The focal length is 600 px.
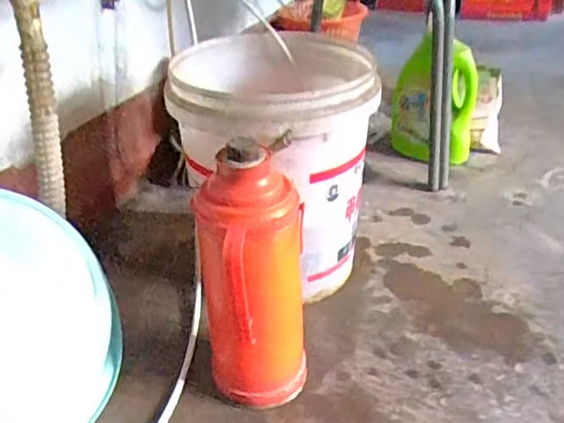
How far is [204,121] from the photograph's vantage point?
0.77m

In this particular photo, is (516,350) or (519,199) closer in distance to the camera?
(516,350)

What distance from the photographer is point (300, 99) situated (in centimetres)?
73.1

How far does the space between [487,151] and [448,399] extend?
0.70 meters

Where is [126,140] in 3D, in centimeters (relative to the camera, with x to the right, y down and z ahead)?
(-31.2, -14.3, 118.9)

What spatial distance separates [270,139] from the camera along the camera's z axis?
77.0 centimetres

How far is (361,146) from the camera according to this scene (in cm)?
85.0

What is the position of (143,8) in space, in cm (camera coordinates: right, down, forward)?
(-25.7, -37.7, 110.4)

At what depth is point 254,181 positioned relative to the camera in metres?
0.65

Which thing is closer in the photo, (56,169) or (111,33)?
(56,169)

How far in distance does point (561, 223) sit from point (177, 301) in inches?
27.64

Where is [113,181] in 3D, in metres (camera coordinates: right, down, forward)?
(-0.330, -0.059, 1.162)

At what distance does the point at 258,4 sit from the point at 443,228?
868 millimetres

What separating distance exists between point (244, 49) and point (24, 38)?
348 mm

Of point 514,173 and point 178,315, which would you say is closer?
point 178,315

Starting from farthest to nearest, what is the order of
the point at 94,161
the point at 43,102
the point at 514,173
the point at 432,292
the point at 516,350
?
the point at 514,173 → the point at 94,161 → the point at 432,292 → the point at 516,350 → the point at 43,102

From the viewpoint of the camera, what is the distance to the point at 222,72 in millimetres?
897

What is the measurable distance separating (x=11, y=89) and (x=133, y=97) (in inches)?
12.11

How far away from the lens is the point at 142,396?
0.83 meters

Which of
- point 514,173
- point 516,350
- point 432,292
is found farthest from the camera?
point 514,173

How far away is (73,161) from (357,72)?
0.54m

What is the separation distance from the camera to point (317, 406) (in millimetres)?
778

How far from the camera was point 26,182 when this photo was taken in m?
0.93
